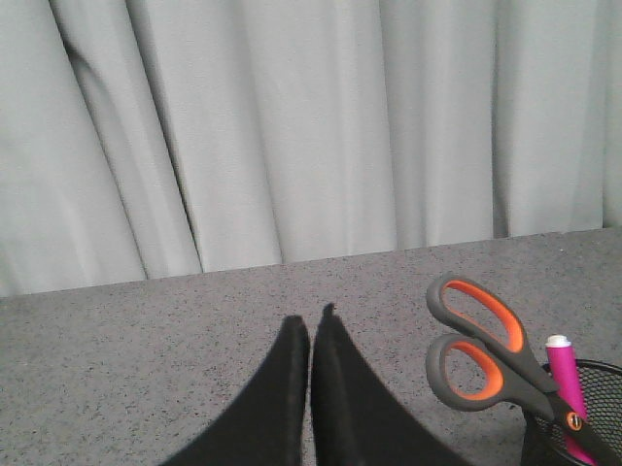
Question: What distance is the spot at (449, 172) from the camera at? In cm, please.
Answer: 60.5 cm

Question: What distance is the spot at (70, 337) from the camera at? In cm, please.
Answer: 53.9 cm

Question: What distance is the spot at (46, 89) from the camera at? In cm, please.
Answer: 52.4 cm

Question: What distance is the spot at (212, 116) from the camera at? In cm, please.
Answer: 54.6 cm

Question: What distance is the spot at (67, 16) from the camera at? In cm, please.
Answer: 50.9 cm

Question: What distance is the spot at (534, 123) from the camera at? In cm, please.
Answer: 59.4 cm

